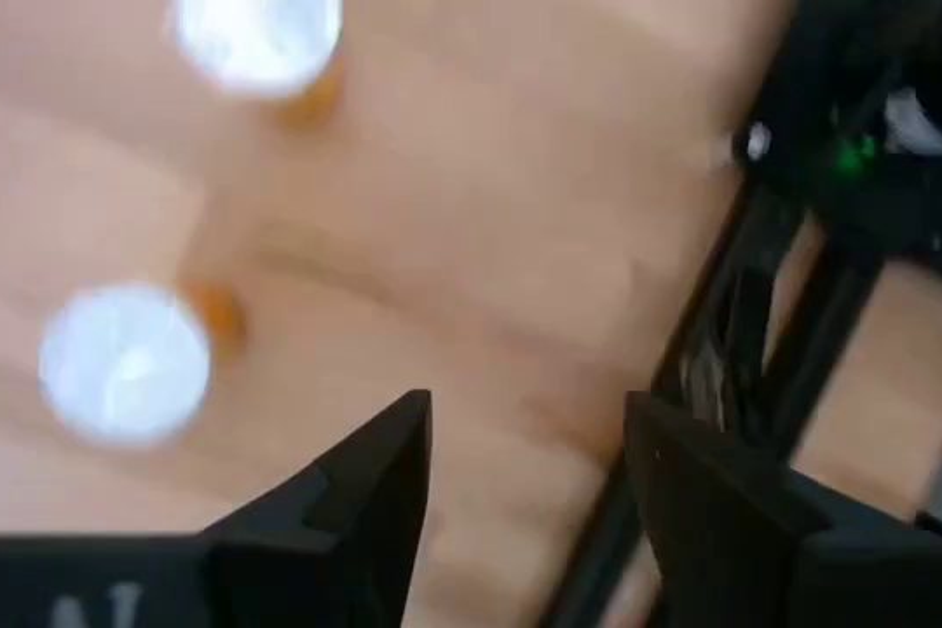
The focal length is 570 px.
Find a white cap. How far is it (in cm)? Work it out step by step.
Location: (124, 367)
Edge pixels: (124, 285), (124, 445)
Span in pixels = 445 - 285 = 160 px
Physical span: about 4.6 cm
Distance = focal length * physical span / span in pixels = 570 * 4.6 / 160 = 16.4 cm
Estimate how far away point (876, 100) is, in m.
0.228
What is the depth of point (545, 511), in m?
0.265
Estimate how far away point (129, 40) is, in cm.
20.6
